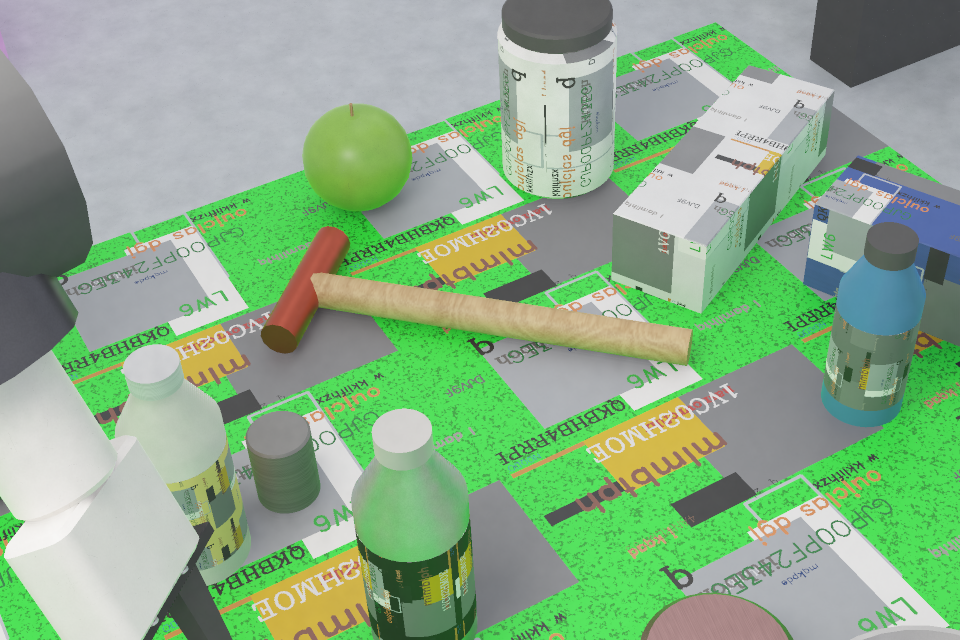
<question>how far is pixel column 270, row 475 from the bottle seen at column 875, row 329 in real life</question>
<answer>14.8in</answer>
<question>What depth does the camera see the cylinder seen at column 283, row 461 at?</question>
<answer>33.3in</answer>
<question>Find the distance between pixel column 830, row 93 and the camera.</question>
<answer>42.6in</answer>
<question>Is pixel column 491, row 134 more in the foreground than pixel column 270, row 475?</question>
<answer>no</answer>
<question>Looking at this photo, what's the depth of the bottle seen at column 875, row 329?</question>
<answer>33.7in</answer>
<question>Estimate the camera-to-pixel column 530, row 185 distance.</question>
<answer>43.0in</answer>
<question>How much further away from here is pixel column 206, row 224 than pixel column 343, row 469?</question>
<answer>7.6in</answer>
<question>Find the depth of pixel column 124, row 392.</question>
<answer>37.9in</answer>
